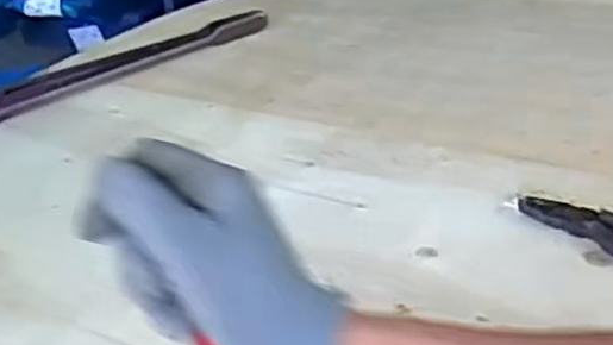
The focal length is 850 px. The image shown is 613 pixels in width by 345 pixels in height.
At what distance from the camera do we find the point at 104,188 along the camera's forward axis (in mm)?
369

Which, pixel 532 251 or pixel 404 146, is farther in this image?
pixel 404 146

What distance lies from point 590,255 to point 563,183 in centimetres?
10.8

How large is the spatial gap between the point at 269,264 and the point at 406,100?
2.362ft

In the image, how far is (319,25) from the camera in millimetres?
1374

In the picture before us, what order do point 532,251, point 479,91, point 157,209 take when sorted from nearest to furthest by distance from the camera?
1. point 157,209
2. point 532,251
3. point 479,91

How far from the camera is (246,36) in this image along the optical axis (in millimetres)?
1325

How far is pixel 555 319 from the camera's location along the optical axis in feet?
2.209

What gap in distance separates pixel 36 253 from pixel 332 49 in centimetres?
57.0

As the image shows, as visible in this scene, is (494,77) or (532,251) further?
(494,77)

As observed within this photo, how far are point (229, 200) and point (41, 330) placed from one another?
0.426m

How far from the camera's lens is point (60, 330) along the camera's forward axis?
73.8cm

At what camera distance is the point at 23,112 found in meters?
1.137

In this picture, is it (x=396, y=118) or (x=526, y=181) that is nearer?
(x=526, y=181)

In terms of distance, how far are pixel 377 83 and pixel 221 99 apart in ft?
0.690

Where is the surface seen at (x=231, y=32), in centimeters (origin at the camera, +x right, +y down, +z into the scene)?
(-11.6, -21.8, 132.4)

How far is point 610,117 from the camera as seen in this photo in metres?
0.927

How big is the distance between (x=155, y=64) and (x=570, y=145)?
2.064ft

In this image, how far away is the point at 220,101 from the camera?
1136 millimetres

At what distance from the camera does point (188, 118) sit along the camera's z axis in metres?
1.076

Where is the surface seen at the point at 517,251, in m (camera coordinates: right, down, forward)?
(0.188, 0.071, 0.751)

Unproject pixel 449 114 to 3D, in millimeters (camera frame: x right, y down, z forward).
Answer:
(172, -69, 1012)

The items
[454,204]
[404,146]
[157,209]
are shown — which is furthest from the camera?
[404,146]
